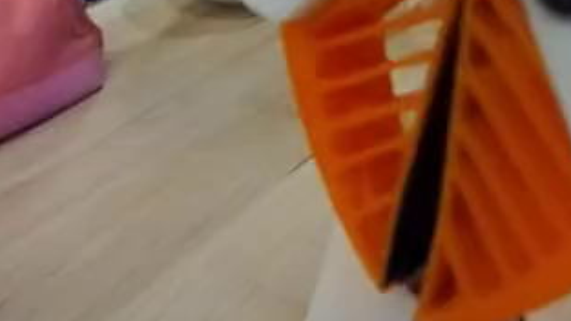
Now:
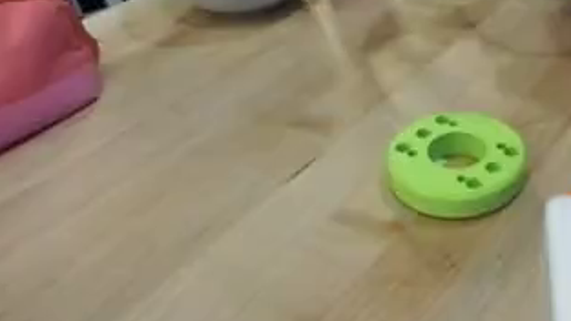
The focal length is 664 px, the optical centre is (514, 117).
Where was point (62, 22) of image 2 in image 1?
[67, 11]
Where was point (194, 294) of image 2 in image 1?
[197, 284]
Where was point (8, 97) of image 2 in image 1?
[12, 85]
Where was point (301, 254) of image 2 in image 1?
[304, 245]
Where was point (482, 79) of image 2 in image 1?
hidden
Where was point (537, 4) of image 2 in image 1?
out of view
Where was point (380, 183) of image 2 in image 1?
hidden
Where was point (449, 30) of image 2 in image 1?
hidden
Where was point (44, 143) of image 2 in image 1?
[48, 131]
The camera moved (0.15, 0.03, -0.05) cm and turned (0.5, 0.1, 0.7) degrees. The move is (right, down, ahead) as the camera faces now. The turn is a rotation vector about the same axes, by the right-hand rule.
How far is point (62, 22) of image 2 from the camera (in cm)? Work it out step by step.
In image 1: (67, 11)
Lens distortion: small
Corrected for the turn = (67, 11) rotated by (-0.5, -0.1, -0.7) degrees = (65, 22)
Parallax in x = 65 − 62 = 3 px, too small to triangulate
Depth by eye ≈ 48.1 cm
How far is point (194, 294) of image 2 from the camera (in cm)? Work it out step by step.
In image 1: (197, 284)
Lens distortion: small
Corrected for the turn = (197, 284) rotated by (-0.5, -0.1, -0.7) degrees = (197, 294)
Parallax in x = 197 − 194 = 3 px, too small to triangulate
Depth by eye ≈ 35.3 cm
